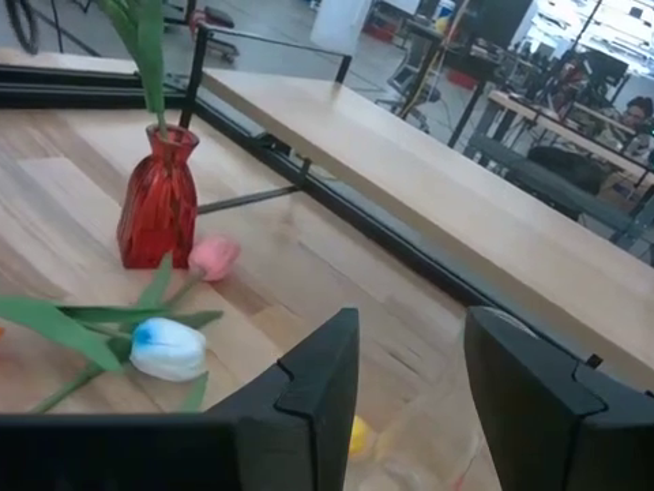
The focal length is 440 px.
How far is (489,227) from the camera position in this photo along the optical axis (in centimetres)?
30.5

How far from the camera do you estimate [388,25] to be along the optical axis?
3.551m

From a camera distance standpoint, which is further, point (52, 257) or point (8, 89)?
point (8, 89)

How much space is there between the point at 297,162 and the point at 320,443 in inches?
22.14

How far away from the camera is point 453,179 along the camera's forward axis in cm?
36.7

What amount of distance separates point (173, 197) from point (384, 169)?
16.4 cm

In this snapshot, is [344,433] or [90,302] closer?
[344,433]

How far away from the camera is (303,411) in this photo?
0.194ft

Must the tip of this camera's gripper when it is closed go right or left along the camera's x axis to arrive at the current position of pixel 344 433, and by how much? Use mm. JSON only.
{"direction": "left", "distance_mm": 18}

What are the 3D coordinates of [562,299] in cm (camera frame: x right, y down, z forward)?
(14.0, 3.2, 24.8)

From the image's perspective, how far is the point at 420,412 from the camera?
33.9 centimetres

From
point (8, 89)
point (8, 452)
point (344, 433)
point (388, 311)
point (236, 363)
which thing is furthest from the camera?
point (8, 89)

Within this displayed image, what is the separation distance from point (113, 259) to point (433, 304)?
30.9 centimetres

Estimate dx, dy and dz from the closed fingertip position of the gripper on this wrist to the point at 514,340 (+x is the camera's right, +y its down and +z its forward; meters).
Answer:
(0.014, -0.001, -0.027)

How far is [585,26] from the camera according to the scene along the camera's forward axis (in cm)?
288.4

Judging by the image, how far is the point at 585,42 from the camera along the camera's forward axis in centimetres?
290.8

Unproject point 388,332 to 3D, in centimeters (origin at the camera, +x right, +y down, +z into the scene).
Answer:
(5.9, 8.1, 40.9)

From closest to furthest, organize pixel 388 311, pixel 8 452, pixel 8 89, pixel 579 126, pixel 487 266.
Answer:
pixel 8 452 → pixel 487 266 → pixel 388 311 → pixel 8 89 → pixel 579 126

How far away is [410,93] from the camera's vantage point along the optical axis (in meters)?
3.352

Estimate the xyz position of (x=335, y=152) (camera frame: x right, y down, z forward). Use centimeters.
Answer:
(0.7, -6.7, 31.9)

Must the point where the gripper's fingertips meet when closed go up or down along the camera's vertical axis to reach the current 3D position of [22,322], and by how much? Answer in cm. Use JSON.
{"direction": "down", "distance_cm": 2.5}

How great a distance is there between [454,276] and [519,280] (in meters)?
0.250

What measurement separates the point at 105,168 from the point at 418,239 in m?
0.356

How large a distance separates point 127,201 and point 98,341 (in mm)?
136

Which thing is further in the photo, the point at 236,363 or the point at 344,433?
the point at 236,363

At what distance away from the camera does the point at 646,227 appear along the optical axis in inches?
98.97

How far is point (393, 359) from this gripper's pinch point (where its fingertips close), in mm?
286
